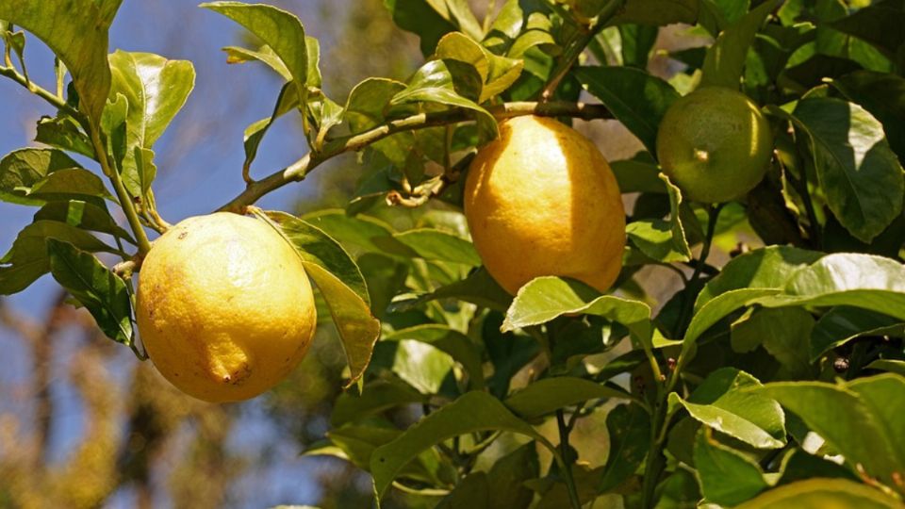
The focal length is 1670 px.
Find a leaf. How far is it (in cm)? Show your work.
Position in the image: (444, 429)
Edges: (370, 463), (508, 410)
Span in the image = √((508 - 370)² + (463 - 410)²) = 148 px
Actual span ≈ 6.2 cm
Distance from the camera = focal length · actual span / span in the image = 1670 · 6.2 / 148 = 70.0 cm
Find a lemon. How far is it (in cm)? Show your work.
Position in the image: (224, 306)
Edges: (204, 216), (245, 399)
Span in the image = √((245 - 204)² + (399 - 216)²) = 188 px
Actual span ≈ 7.1 cm
Distance from the camera = focal length · actual span / span in the image = 1670 · 7.1 / 188 = 63.1 cm
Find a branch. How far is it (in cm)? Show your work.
Position in the image: (397, 127)
Edges: (219, 209), (600, 105)
Span in the image = √((600 - 219)² + (209 - 105)²) = 395 px
Actual span ≈ 16.7 cm
Distance from the camera = focal length · actual span / span in the image = 1670 · 16.7 / 395 = 70.6 cm
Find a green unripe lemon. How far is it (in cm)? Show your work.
Position in the image: (715, 144)
Edges: (692, 92), (737, 197)
Span in the image = √((737 - 692)² + (197 - 92)²) = 114 px
Actual span ≈ 4.7 cm
Distance from the camera = focal length · actual span / span in the image = 1670 · 4.7 / 114 = 68.9 cm
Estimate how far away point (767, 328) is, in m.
0.719
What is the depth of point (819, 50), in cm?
83.5
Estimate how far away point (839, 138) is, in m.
0.707
